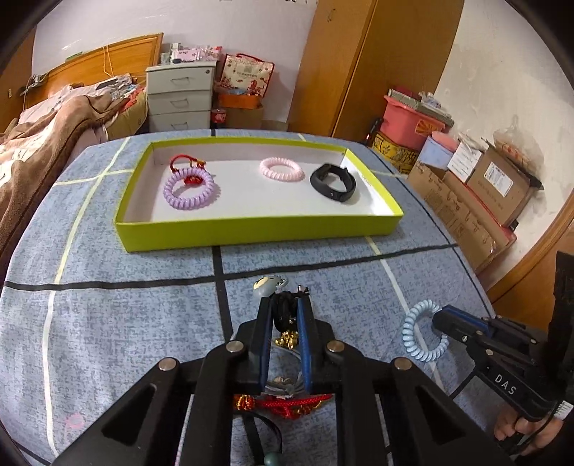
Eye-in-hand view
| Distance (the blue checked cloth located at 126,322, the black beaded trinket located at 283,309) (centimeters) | 11.0 |
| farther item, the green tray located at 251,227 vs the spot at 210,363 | green tray located at 251,227 |
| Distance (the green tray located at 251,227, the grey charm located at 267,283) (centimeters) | 5.5 |
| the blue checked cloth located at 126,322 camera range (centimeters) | 11.7 |
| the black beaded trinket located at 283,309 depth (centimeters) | 11.5 |
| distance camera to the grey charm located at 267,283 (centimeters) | 13.0 |
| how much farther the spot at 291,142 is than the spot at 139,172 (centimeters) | 9.1 |
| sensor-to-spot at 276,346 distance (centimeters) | 13.1 |
